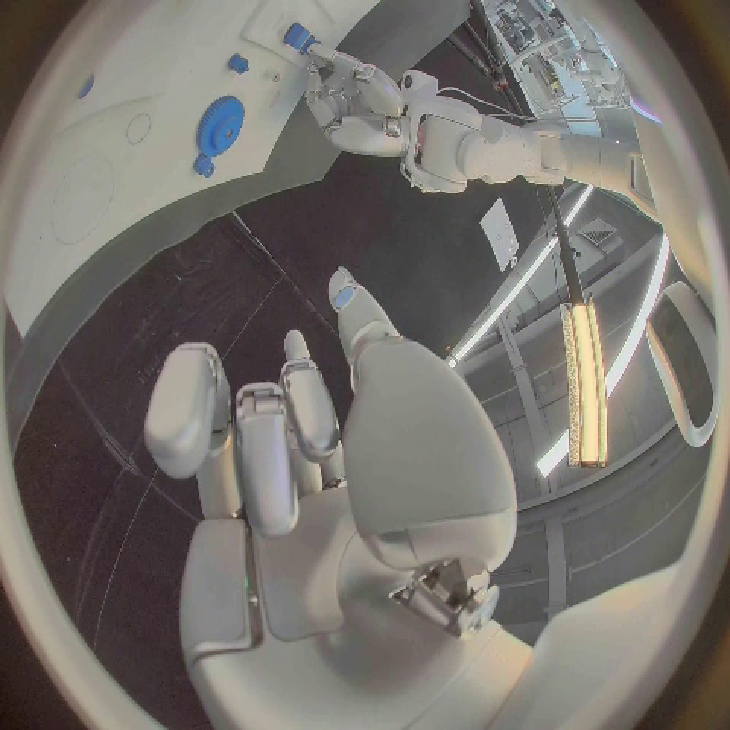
- What is the true 3D distance from point x=502, y=269 to point x=542, y=342? Give it in cm.
- 194.7 centimeters
- Which sits further from the lens, point x=523, y=312 or point x=469, y=321?
- point x=523, y=312
- How far is point x=542, y=342 from me, looking through this camera? Give it in cm.
- 210.1 centimeters
- Using depth, how far is point x=469, y=321 from point x=523, y=312? Give it in cm.
- 256.0 centimeters
